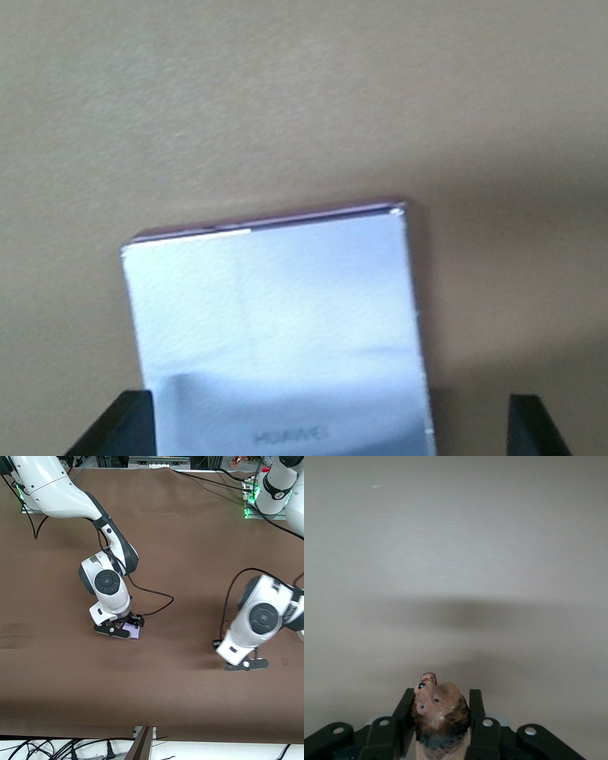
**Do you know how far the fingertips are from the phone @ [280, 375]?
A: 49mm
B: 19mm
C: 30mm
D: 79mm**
B

